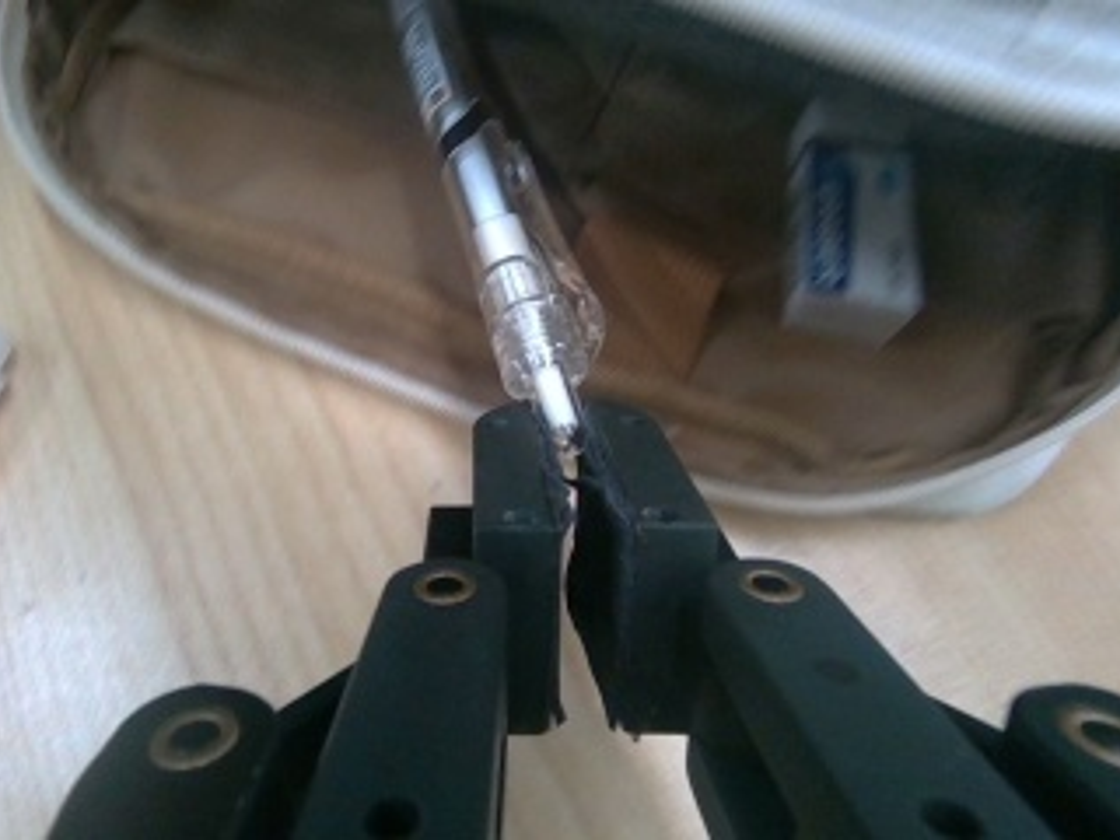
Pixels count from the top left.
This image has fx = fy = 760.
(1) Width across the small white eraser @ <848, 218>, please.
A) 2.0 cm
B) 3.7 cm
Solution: A
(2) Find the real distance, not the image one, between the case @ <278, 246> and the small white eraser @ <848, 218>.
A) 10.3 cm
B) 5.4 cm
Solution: A
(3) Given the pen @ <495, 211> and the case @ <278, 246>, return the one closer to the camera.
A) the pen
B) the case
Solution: A
